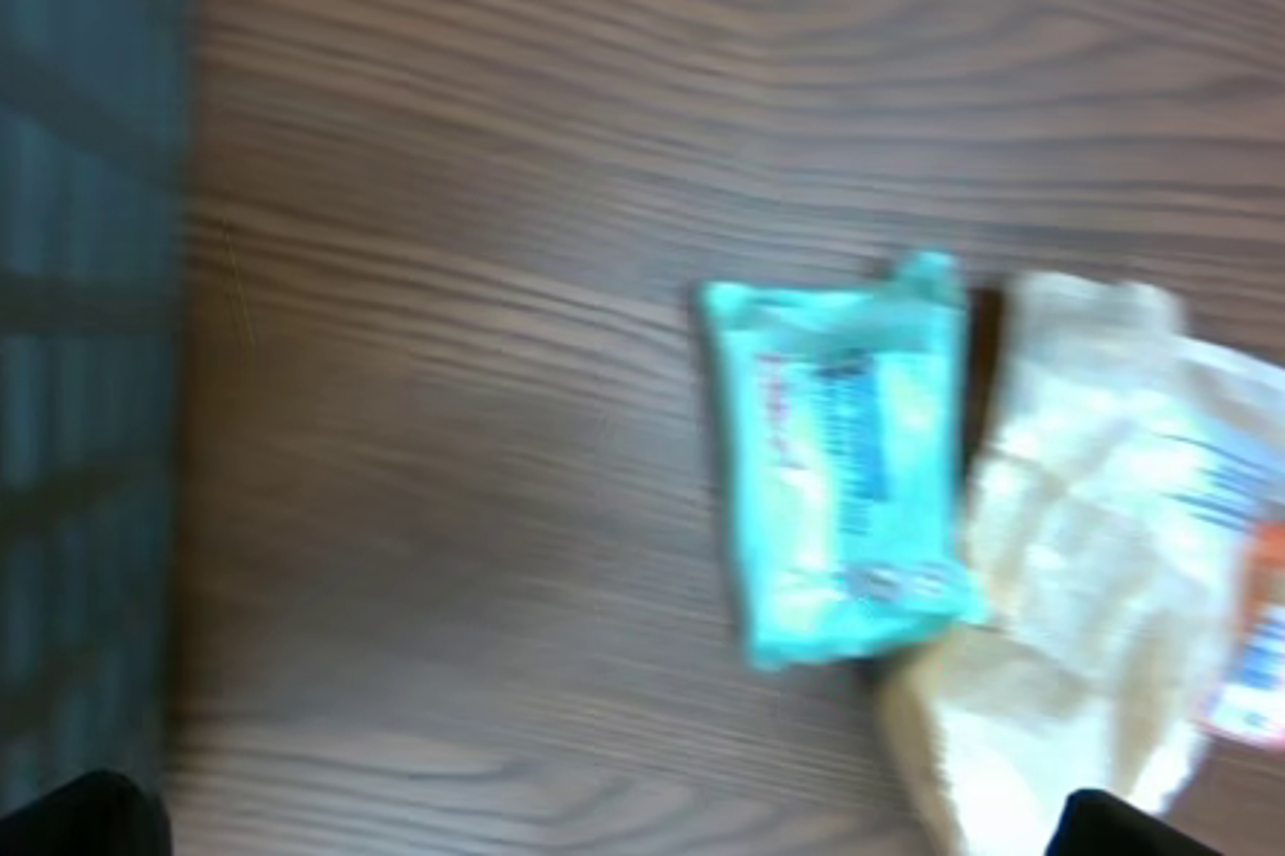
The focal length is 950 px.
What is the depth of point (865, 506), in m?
0.29
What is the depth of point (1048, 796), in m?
0.30
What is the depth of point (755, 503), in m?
0.30
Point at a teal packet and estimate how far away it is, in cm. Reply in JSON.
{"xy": [842, 361], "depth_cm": 28.7}
